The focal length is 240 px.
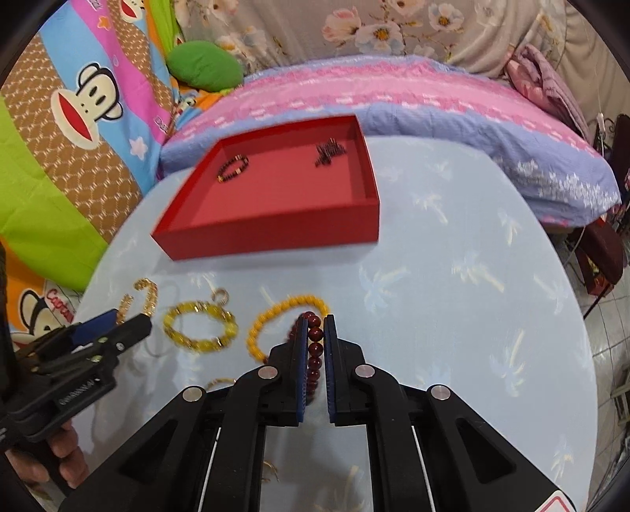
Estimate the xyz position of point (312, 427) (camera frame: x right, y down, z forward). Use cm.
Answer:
(-0.2, 11.2, 14.1)

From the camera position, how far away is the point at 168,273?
0.834 feet

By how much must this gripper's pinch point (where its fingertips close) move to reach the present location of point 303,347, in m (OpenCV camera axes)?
(-0.006, -0.004, -0.037)

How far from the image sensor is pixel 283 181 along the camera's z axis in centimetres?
32.1

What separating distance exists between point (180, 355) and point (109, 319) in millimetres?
77

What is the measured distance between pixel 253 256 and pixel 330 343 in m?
0.170

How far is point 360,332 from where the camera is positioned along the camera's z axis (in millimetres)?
178

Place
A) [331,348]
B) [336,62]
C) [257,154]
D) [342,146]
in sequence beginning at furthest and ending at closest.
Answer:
[336,62] > [257,154] > [342,146] > [331,348]

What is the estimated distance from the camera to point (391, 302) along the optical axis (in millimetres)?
188

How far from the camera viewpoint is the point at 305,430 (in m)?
0.140

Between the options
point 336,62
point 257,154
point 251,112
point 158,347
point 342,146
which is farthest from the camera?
point 336,62

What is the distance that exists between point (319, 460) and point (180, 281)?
0.223m

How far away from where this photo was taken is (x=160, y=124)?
0.464 metres

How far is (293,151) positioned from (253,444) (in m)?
0.401

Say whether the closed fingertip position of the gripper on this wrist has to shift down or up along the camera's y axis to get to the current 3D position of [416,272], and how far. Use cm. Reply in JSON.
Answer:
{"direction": "up", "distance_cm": 3.0}

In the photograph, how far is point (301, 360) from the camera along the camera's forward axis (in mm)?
84

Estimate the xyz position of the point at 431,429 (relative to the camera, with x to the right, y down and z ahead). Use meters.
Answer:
(0.033, 0.047, 0.053)

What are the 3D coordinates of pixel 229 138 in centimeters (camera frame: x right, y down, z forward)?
(-15.1, -22.1, 36.6)

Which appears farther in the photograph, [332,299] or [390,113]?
[390,113]

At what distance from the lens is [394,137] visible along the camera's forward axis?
36.0 cm

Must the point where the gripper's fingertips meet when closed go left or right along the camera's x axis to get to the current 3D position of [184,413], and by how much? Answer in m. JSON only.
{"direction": "left", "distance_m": 0.039}

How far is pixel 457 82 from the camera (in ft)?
1.842

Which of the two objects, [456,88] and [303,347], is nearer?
[303,347]

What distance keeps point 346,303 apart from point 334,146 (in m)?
0.252

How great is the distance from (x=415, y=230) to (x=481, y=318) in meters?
0.107

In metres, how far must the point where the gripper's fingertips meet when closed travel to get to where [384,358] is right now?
0.066
